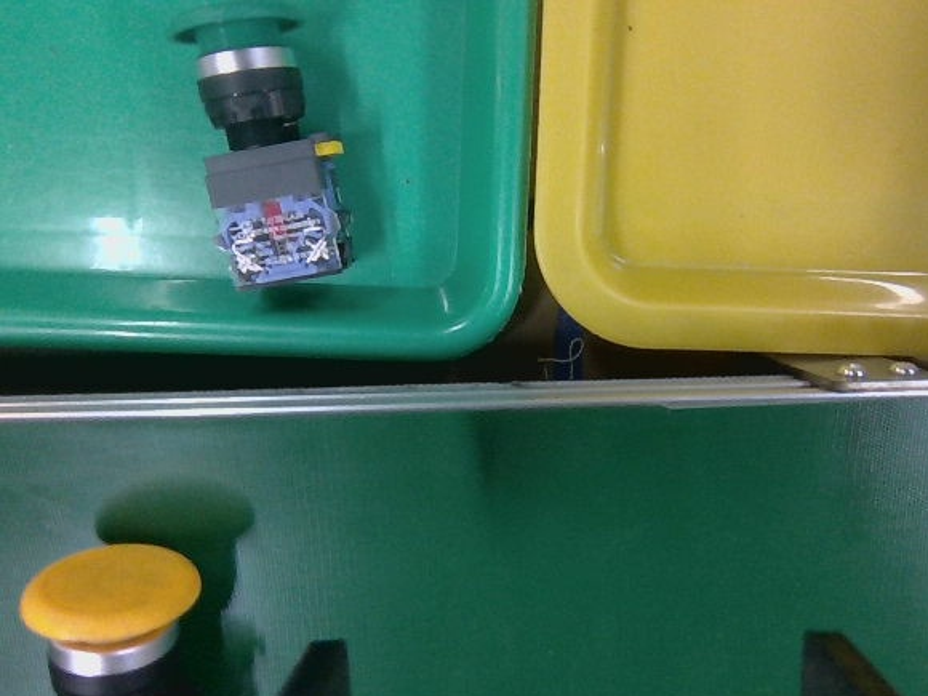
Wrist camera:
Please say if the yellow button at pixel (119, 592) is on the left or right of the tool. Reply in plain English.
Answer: Relative to the end effector, the yellow button at pixel (119, 592) falls on the left.
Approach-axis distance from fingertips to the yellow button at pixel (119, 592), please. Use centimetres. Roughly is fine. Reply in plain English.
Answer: The forward offset of the yellow button at pixel (119, 592) from the gripper's fingertips along the approach axis is 2 centimetres.
